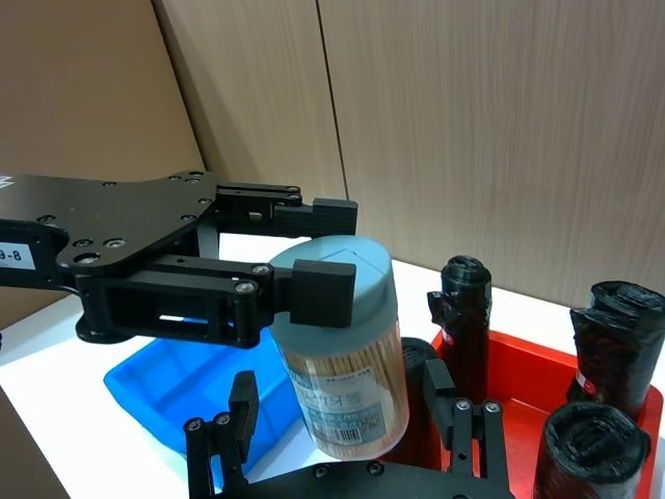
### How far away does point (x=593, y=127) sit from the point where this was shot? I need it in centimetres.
40.0 cm

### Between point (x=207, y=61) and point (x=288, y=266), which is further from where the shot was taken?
point (x=207, y=61)

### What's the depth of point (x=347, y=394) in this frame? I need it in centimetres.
14.5 cm

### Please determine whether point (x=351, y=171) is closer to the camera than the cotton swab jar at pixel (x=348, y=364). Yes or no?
no

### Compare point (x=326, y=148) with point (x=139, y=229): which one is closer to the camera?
point (x=139, y=229)

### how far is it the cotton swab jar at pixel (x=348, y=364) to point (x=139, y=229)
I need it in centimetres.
8.6 cm

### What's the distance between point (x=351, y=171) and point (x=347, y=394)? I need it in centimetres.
52.1 cm

